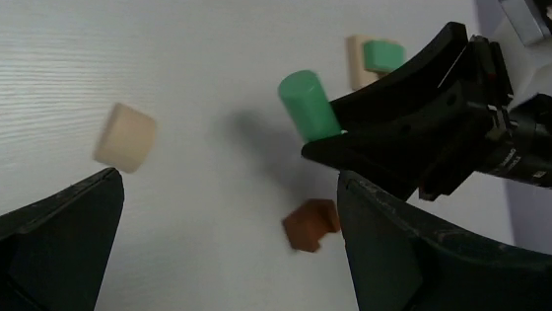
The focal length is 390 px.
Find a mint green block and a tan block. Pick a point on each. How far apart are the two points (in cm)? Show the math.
Mint green block: at (301, 91), depth ~ 27.1 cm
Tan block: at (127, 138), depth ~ 26.0 cm
Gap across the image ~ 12.3 cm
Depth gap = 27.1 - 26.0 = 1.1 cm
Total distance = sqrt(gap across the image**2 + depth gap**2) = sqrt(12.3**2 + 1.1**2) = 12.3 cm
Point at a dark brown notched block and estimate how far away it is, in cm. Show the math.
Position in the image: (313, 219)
Edges: (299, 207), (322, 237)
Apparent size = sqrt((322 - 299)**2 + (237 - 207)**2) = 38 px
Real size ~ 3.3 cm
Depth = focal length * real size / apparent size = 390 * 3.3 / 38 = 33.9 cm
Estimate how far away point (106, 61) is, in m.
0.275
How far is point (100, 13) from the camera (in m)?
0.275
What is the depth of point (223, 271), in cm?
31.3
